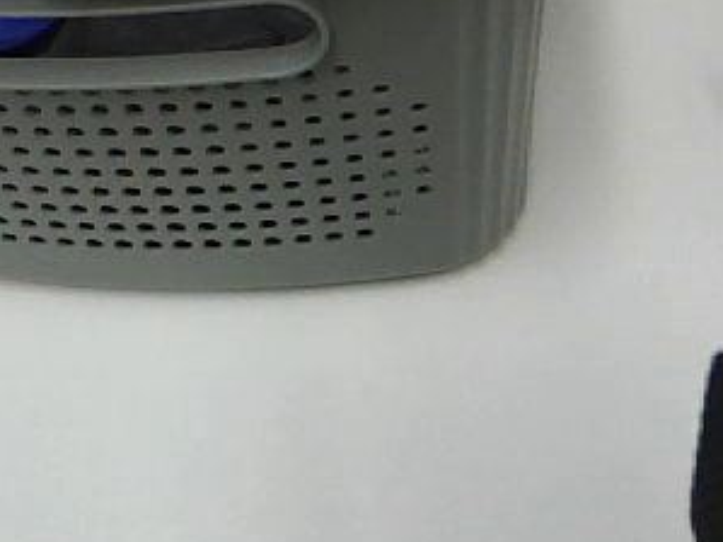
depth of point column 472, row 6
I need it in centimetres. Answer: ~31.0 centimetres
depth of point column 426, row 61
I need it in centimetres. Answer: ~32.6 centimetres
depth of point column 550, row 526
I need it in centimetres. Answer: ~37.7 centimetres
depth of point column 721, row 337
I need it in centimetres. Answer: ~40.9 centimetres
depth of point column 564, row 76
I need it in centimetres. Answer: ~48.0 centimetres
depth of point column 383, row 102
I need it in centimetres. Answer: ~33.9 centimetres
